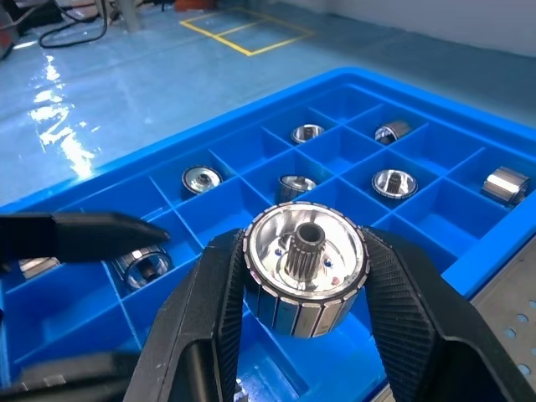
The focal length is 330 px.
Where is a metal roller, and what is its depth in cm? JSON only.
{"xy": [306, 255], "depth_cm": 8.4}
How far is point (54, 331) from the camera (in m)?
0.202
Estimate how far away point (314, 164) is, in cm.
25.2
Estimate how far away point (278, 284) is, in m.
0.083
